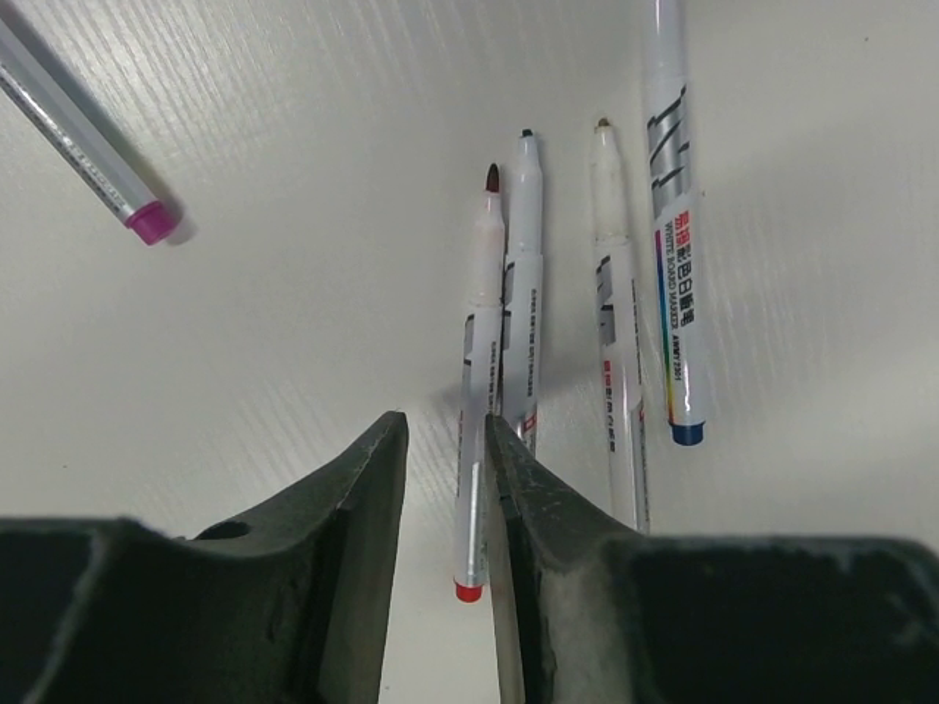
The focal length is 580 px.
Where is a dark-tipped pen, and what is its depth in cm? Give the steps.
Position in the image: (521, 295)
Edge pixels: (505, 290), (542, 291)
Size in pixels = √((542 − 505)² + (291 − 290)²) = 37 px
Actual size ≈ 1.0 cm
Depth = focal length × actual size / size in pixels = 580 × 1.0 / 37 = 15.7 cm
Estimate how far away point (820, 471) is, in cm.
18.1
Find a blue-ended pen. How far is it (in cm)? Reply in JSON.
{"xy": [671, 220], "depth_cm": 15.1}
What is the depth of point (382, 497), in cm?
11.1
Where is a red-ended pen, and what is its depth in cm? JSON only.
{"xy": [476, 382], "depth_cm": 16.6}
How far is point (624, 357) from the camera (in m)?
0.16
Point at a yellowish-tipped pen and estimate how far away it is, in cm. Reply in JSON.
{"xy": [614, 308], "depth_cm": 15.5}
